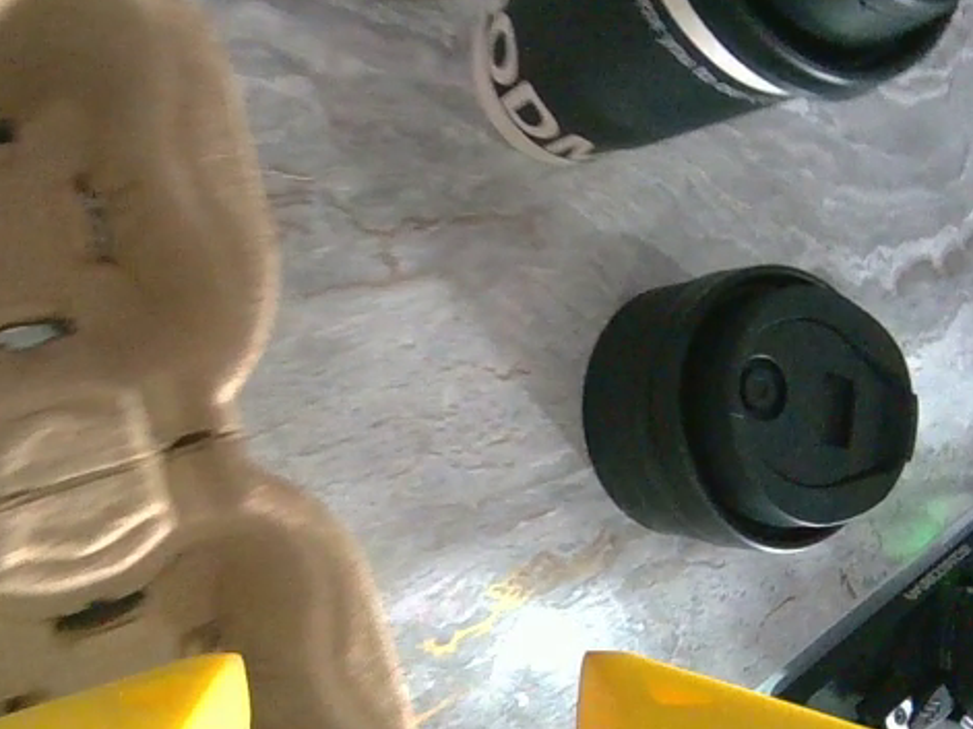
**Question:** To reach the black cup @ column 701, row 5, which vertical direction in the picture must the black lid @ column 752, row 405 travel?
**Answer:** Up

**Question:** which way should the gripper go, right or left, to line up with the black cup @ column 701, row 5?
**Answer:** Right

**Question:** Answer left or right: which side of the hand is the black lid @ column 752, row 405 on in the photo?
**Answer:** Right

